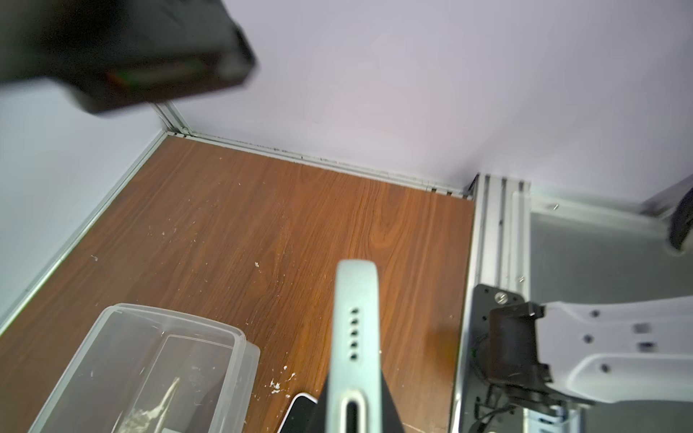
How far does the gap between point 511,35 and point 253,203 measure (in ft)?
1.48

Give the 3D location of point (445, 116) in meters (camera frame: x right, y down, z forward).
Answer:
(0.154, -0.167, 0.378)

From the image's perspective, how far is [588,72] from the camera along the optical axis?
28.4 centimetres

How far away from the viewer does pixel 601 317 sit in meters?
0.19

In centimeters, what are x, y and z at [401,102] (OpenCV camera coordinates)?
(8.7, -18.7, 38.0)

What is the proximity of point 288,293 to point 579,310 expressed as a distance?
0.35 m

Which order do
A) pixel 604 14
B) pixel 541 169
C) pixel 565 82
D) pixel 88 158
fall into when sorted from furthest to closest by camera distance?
pixel 88 158
pixel 541 169
pixel 565 82
pixel 604 14

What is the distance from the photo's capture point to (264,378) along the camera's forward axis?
0.34m

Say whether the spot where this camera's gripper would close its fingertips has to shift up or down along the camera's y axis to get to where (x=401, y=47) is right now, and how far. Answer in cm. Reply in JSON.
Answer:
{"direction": "up", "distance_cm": 27.5}

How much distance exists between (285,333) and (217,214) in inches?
10.06

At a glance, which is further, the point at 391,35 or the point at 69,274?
the point at 69,274

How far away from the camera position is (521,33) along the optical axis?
0.27 m

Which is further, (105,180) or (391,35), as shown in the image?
(105,180)

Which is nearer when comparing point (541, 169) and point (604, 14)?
point (604, 14)

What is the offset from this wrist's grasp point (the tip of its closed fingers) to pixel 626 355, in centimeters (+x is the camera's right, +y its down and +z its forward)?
(19.2, 2.9, 7.0)

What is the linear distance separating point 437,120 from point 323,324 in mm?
348

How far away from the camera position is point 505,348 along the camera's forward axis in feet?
0.80

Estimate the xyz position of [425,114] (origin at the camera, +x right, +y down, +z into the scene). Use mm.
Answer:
(126, -172, 386)

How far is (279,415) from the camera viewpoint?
32.0 centimetres

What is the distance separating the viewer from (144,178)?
514mm

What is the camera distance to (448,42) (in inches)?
11.74

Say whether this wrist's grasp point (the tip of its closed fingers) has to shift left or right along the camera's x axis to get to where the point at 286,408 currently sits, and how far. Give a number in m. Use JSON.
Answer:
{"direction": "left", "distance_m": 0.079}

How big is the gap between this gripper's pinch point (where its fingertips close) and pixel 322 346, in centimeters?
28.3

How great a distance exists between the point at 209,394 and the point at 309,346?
146 millimetres

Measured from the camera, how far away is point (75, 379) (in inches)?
11.10

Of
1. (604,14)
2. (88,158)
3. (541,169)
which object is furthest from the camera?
(88,158)

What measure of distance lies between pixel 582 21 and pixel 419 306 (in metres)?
0.36
